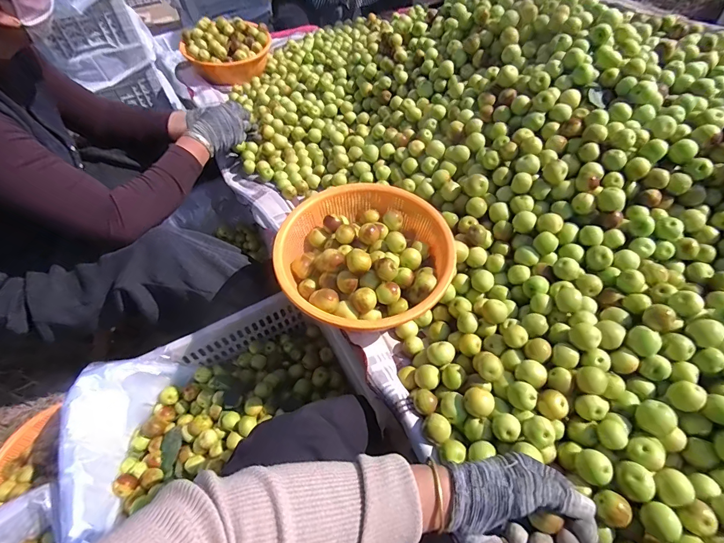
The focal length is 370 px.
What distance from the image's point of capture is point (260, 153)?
0.902m

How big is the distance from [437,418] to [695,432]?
0.304m

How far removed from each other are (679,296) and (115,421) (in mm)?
927

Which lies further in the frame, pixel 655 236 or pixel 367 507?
pixel 655 236

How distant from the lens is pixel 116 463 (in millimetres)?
655

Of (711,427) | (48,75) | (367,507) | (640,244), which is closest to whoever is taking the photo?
(367,507)

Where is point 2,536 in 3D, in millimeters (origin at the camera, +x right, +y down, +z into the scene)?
(-571, 422, 595)

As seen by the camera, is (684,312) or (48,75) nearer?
(684,312)

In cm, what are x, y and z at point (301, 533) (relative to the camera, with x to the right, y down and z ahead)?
(-4.6, 20.0, 28.6)

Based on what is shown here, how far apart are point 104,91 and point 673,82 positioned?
5.126 feet

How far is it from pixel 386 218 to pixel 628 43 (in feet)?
1.817

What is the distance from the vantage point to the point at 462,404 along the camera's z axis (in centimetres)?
46.5

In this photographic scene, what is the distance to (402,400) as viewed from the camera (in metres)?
0.497

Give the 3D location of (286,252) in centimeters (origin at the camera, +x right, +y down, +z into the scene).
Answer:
(-11.9, -2.9, 58.7)

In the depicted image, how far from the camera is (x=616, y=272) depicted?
21.25 inches

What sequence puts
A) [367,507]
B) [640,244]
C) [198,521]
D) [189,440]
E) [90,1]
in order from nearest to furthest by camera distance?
[198,521] < [367,507] < [640,244] < [189,440] < [90,1]

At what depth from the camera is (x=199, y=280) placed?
27.53 inches

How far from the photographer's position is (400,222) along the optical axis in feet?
2.083

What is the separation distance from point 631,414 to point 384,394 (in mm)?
301

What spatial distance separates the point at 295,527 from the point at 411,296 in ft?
1.109

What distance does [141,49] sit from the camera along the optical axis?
1.242 meters

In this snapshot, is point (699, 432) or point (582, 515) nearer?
point (582, 515)

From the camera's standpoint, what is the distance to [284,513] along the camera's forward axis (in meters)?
0.286
